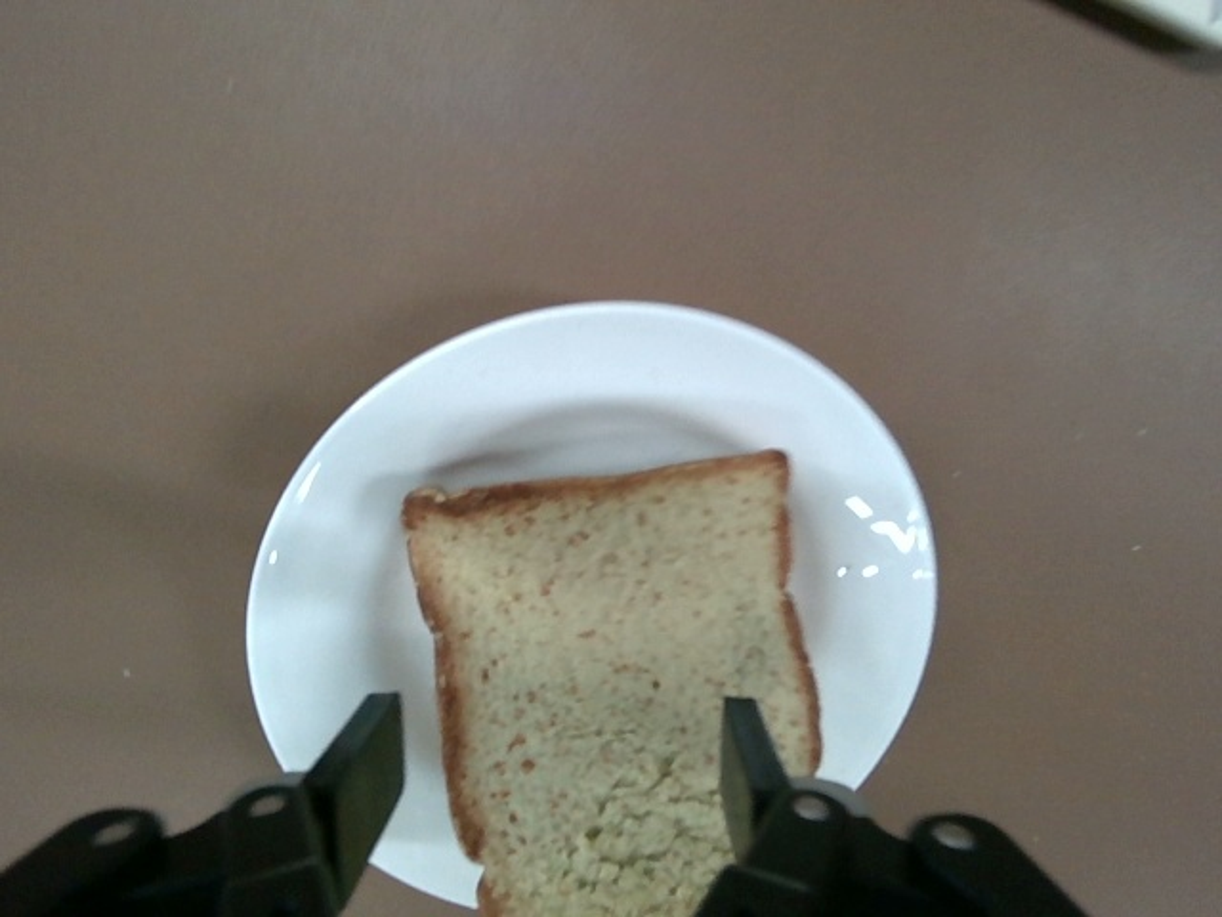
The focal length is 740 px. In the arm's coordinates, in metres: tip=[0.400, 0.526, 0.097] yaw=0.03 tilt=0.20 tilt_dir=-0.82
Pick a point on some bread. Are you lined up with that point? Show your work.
Bread: at (596, 610)
Where the gripper would land: (557, 659)
Offset right in the picture ≈ 0.011 m
Offset up in the picture ≈ 0.010 m
Picture right, in the arm's axes = (cos(yaw), sin(yaw)) = (cos(0.03), sin(0.03)) = (1.000, 0.030)
Picture up, in the arm's axes = (-sin(yaw), cos(yaw)) = (-0.030, 1.000)
Move = offset right × picture right + offset up × picture up = 0.011 × (1.000, 0.030) + 0.010 × (-0.030, 1.000) = (0.011, 0.010) m
Goal = tip + move = (0.400, 0.526) + (0.011, 0.010) = (0.411, 0.536) m
Distance to move = √(0.011² + 0.010²) = 0.015 m
Lined up (within 0.02 m)? 0.015 < 0.02, so yes
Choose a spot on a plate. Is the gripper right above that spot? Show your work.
Plate: at (587, 386)
Where the gripper would land: (557, 659)
Offset right in the picture ≈ 0.014 m
Offset up in the picture ≈ 0.064 m
Picture right, in the arm's axes = (cos(yaw), sin(yaw)) = (cos(0.03), sin(0.03)) = (1.000, 0.030)
Picture up, in the arm's axes = (-sin(yaw), cos(yaw)) = (-0.030, 1.000)
Move = offset right × picture right + offset up × picture up = 0.014 × (1.000, 0.030) + 0.064 × (-0.030, 1.000) = (0.012, 0.064) m
Goal = tip + move = (0.400, 0.526) + (0.012, 0.064) = (0.412, 0.590) m
Distance to move = √(0.012² + 0.064²) = 0.065 m
Lined up (within 0.02 m)? 0.065 ≥ 0.02, so no
